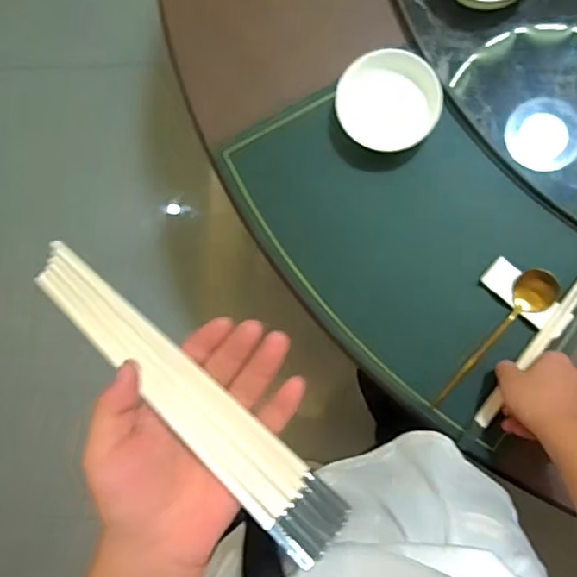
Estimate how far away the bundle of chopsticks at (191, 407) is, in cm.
37.8
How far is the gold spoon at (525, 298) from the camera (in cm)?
65.0
